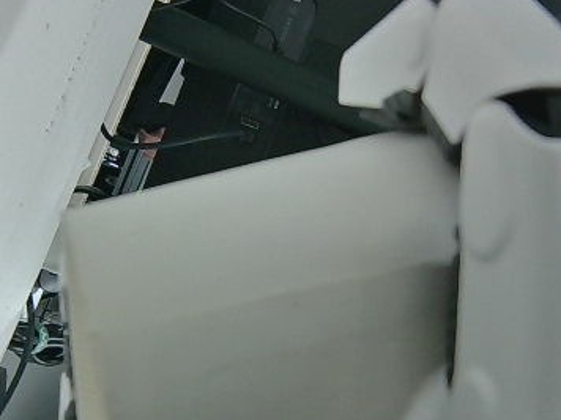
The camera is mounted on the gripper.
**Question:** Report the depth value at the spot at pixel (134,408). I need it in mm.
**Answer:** 100

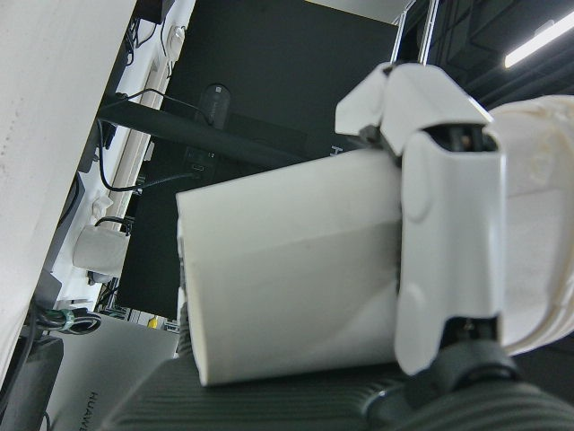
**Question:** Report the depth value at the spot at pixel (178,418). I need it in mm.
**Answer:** 97

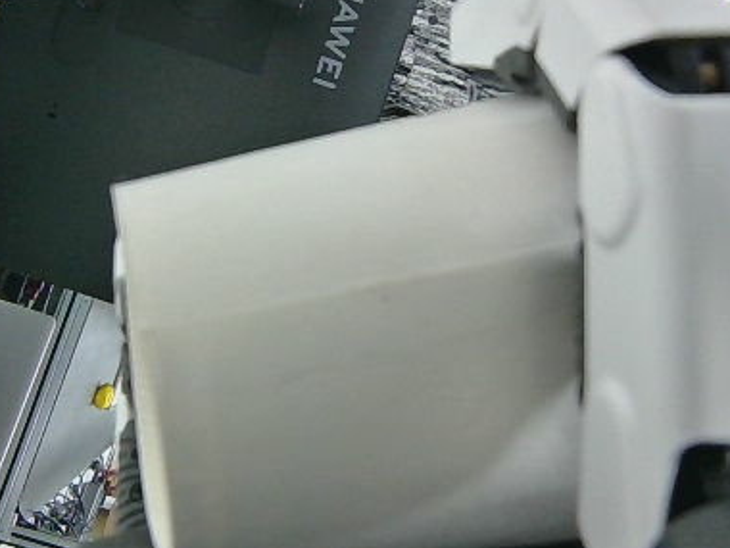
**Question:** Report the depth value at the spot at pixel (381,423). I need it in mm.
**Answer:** 96

